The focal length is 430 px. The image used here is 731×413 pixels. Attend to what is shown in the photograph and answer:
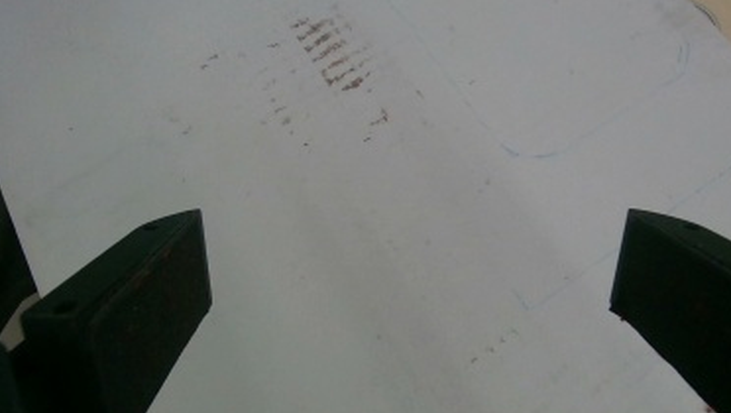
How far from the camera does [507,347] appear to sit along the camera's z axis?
254 millimetres

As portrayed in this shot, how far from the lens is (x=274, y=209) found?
0.910 ft

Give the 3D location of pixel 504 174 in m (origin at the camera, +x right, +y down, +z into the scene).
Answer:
(0.093, -0.022, 0.285)

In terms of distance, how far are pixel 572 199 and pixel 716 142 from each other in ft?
0.381

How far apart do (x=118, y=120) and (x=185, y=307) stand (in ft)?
0.862

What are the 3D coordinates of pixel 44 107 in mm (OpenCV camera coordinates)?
(-225, -70, 298)

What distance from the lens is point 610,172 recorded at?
286 millimetres

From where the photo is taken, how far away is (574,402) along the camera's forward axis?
245mm

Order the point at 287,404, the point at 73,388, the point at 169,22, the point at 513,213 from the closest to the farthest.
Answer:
the point at 73,388
the point at 287,404
the point at 513,213
the point at 169,22

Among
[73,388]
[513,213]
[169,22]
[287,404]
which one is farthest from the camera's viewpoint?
[169,22]

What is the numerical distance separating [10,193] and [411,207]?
26.3cm

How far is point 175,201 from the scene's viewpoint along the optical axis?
27.8 centimetres

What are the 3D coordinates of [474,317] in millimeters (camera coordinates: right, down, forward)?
(66, 67, 259)

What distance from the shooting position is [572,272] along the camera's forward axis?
10.51 inches

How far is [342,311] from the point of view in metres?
0.259

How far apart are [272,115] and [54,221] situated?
0.510ft

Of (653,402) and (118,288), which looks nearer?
(118,288)

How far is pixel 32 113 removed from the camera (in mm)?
296

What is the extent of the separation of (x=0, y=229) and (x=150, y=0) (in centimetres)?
19.7

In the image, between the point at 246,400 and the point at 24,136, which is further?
the point at 24,136

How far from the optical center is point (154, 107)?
0.298m

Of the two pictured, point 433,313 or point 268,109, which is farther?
point 268,109

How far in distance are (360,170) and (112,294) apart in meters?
0.228
